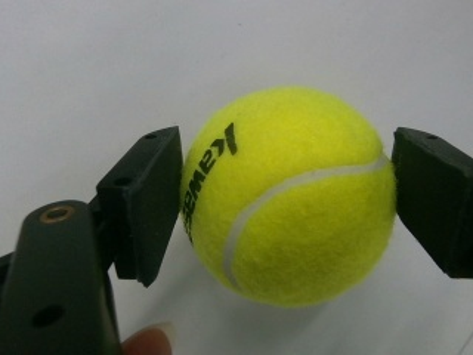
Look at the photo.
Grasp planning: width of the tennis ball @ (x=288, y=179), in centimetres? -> The tennis ball @ (x=288, y=179): about 5.5 centimetres.
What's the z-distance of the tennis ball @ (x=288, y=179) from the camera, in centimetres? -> About 6.6 centimetres.
